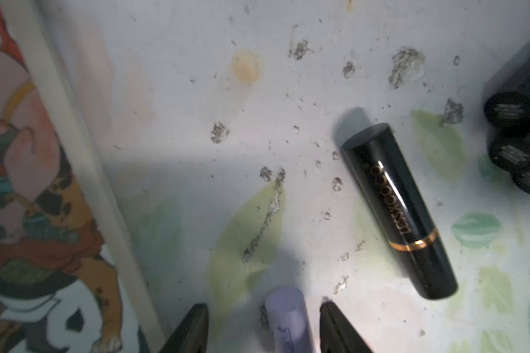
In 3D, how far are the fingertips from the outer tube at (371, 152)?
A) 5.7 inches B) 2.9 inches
B)
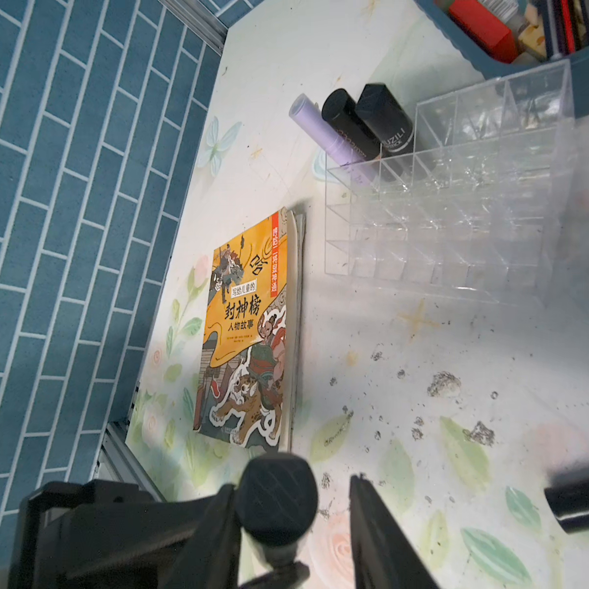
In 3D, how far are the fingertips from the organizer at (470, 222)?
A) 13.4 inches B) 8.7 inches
B)
